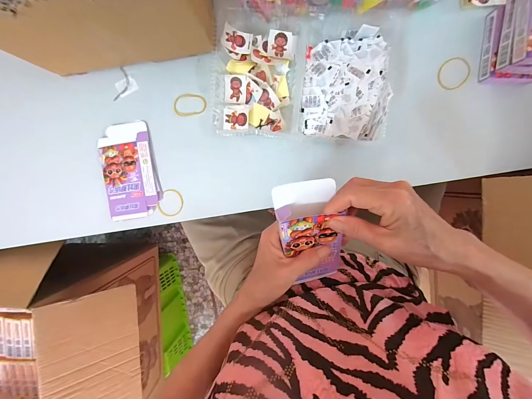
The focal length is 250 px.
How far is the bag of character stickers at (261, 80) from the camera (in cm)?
36.1
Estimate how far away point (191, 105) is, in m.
0.39
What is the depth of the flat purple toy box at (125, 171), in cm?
40.7
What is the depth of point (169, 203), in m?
0.41
